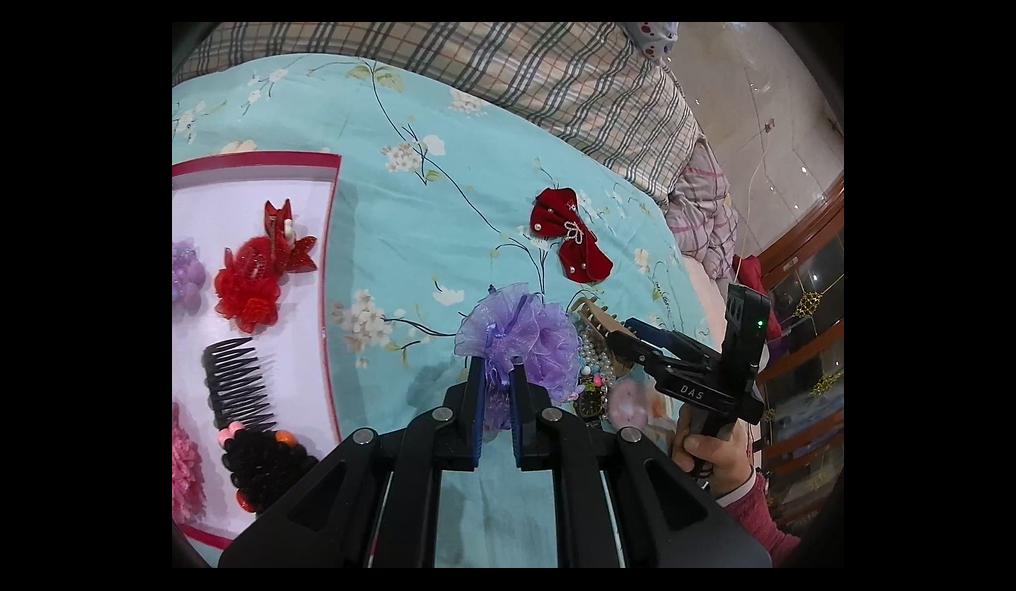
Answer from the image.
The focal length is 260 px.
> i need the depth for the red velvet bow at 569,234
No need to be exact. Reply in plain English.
The red velvet bow at 569,234 is at a depth of 0.29 m.
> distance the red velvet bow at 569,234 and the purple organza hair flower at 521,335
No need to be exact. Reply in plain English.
The segment joining the red velvet bow at 569,234 and the purple organza hair flower at 521,335 has a length of 0.21 m.
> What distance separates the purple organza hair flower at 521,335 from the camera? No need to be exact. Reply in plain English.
The distance from the camera to the purple organza hair flower at 521,335 is 0.12 m.
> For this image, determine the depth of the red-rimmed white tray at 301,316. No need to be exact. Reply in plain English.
From the viewpoint of this photo, the red-rimmed white tray at 301,316 is 0.14 m away.
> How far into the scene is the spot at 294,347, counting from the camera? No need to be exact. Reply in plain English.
The spot at 294,347 appears at a camera distance of 0.13 m.
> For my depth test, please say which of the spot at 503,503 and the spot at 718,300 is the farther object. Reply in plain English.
Out of the spot at 503,503 and the spot at 718,300, the one further from the camera is the spot at 718,300.
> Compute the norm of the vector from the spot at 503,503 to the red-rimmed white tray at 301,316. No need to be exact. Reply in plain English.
The actual distance between the spot at 503,503 and the red-rimmed white tray at 301,316 is close to 0.20 m.
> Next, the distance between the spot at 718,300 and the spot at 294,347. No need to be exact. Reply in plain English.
The vector from the spot at 718,300 to the spot at 294,347 has a length of 1.33 m.
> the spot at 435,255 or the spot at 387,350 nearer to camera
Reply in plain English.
Between the spot at 435,255 and the spot at 387,350, the one closer to the camera is the spot at 387,350.
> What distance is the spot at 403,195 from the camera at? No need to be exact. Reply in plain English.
The spot at 403,195 sits 0.23 m from the camera.
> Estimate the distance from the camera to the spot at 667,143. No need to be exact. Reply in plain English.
Looking through the camera, the spot at 667,143 is about 0.50 m away.
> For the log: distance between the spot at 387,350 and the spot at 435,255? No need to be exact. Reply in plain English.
Going straight from the spot at 387,350 to the spot at 435,255 covers 0.09 m.
